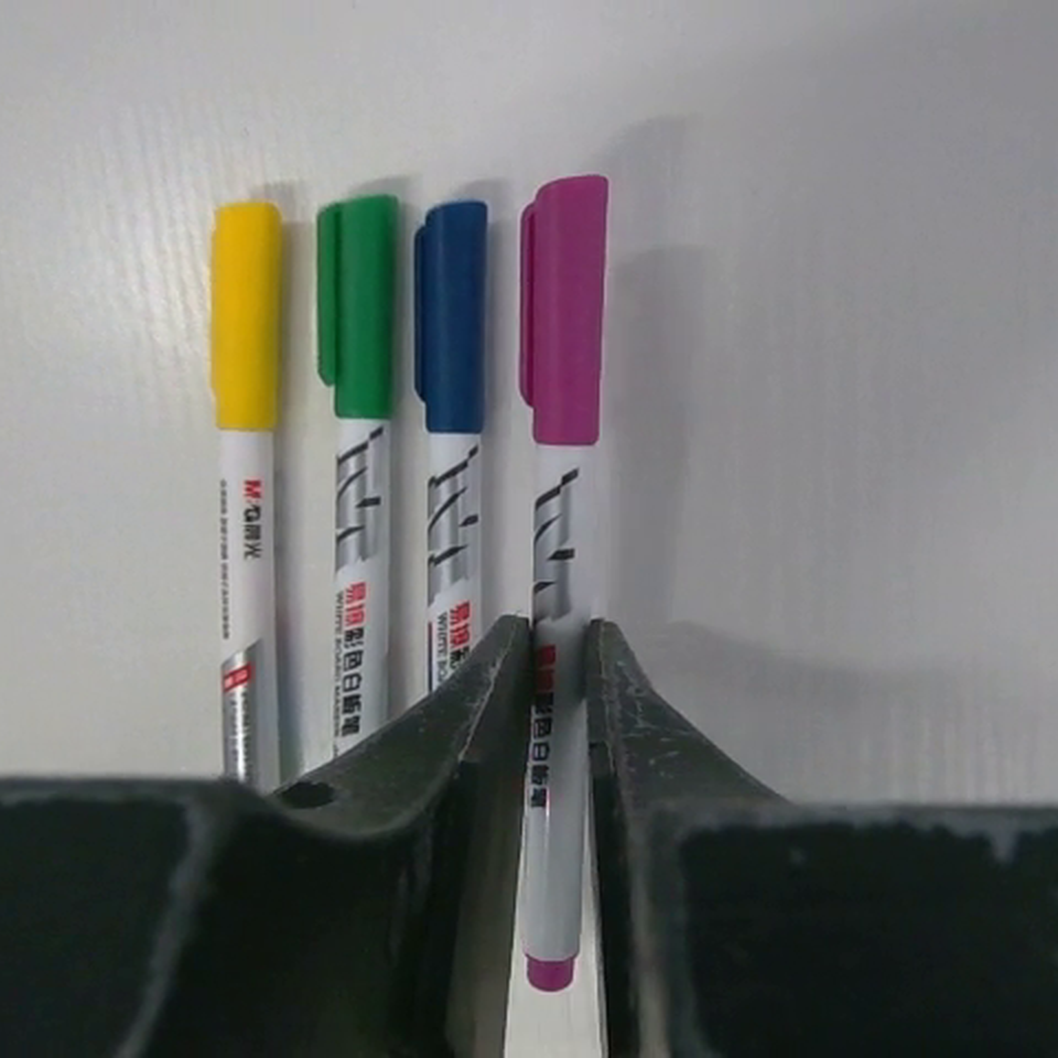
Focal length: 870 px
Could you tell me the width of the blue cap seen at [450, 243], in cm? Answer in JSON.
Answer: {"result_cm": 1.3}
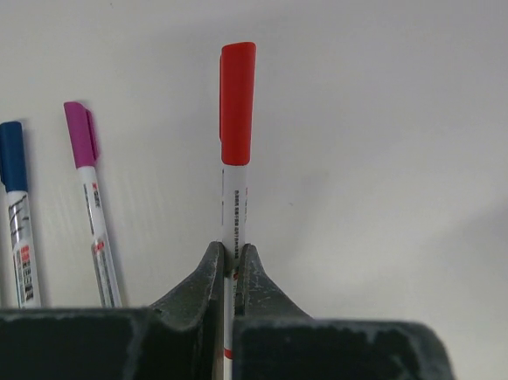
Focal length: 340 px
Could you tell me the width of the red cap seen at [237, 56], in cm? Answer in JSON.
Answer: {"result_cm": 1.1}
